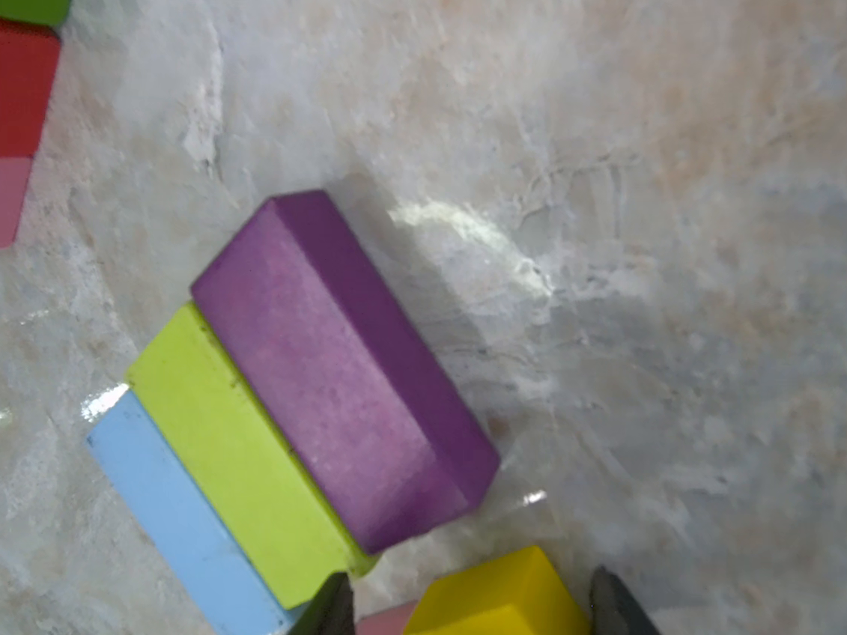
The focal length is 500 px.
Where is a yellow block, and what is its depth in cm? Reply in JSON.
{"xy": [498, 627], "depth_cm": 8.9}
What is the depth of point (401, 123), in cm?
8.5
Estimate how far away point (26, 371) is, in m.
0.149
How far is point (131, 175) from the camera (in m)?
0.111
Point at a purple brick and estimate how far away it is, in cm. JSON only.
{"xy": [308, 322], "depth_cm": 8.6}
